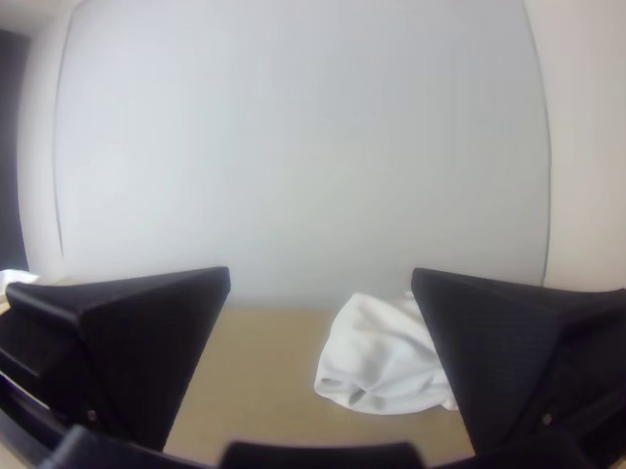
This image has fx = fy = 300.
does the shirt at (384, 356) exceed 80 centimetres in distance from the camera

No.

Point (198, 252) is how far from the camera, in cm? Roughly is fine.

It's roughly 85 centimetres from the lens.

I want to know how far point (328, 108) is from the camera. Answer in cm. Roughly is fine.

70 centimetres.

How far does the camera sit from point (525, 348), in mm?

Maybe 49 millimetres.

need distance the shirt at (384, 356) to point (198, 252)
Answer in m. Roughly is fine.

~0.66 metres

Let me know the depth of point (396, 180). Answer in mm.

Close to 709 millimetres.

